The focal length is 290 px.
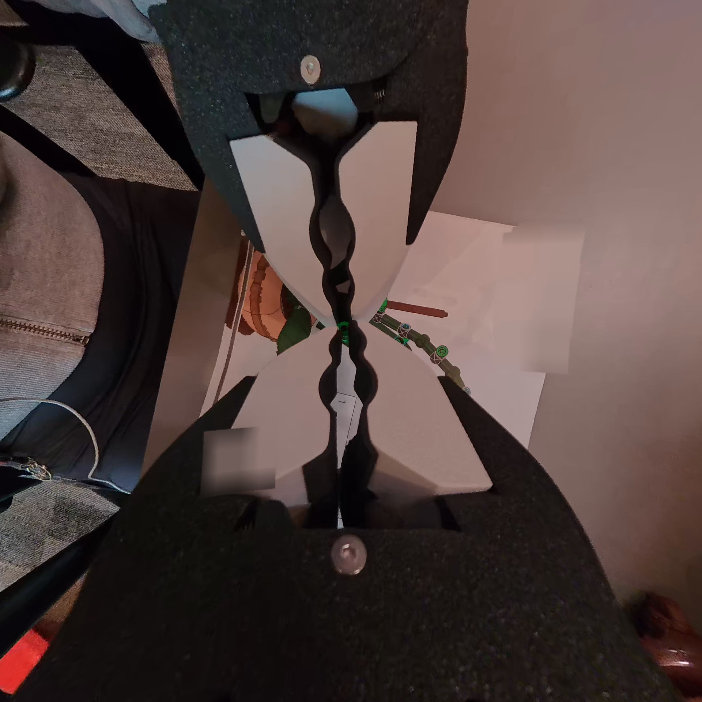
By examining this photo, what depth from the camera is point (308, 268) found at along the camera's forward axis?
0.423ft

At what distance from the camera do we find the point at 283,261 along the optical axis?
128 millimetres

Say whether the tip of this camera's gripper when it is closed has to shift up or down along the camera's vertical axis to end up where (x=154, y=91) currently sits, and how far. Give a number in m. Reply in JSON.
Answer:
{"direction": "up", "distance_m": 0.257}

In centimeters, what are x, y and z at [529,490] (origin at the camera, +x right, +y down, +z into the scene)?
(3.8, 3.0, 6.3)

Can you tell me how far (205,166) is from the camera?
0.349 ft

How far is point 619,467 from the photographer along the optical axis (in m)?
0.150

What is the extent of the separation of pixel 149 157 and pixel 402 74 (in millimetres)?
1239

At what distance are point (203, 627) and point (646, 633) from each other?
0.674ft

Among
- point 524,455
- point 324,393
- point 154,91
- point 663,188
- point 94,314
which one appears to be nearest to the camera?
point 524,455

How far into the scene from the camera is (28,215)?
211mm

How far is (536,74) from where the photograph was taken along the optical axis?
0.160 metres

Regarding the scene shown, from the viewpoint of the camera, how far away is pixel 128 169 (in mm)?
972

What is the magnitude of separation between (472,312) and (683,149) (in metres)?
0.133

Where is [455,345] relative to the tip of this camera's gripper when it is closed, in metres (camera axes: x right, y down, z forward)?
(0.058, 0.007, 0.017)

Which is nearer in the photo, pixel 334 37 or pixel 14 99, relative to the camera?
pixel 334 37

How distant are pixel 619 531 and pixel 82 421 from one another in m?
0.408

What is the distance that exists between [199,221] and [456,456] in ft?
0.617

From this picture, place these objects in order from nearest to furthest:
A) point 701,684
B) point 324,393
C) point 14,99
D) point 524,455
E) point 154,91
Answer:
1. point 524,455
2. point 324,393
3. point 701,684
4. point 154,91
5. point 14,99

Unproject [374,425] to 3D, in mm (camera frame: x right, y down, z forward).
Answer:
(6, 20, 78)

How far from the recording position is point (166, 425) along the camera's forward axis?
0.176 m

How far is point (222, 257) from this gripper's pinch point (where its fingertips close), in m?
0.094

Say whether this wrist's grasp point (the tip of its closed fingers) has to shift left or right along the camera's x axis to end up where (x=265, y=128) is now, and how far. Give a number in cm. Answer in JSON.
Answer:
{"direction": "left", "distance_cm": 2.8}

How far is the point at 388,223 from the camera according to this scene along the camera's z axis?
0.377ft

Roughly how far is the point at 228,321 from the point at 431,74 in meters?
0.144

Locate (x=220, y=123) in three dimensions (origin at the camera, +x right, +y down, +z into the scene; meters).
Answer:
(-0.043, -0.076, 0.098)

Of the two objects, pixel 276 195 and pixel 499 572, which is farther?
pixel 276 195

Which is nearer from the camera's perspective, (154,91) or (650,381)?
(650,381)
